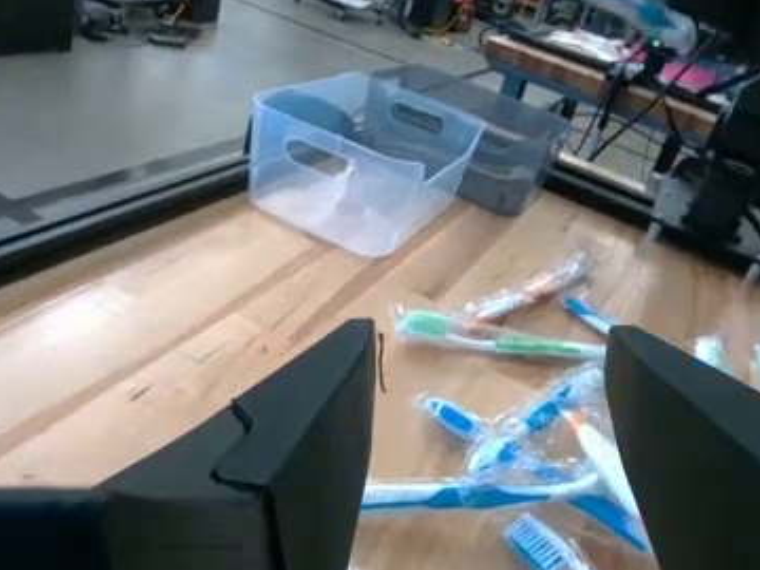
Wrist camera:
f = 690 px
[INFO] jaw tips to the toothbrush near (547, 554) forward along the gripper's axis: 13.2 cm.
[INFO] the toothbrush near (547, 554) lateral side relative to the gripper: Right.
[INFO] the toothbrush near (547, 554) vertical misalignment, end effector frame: 16.6 cm down.
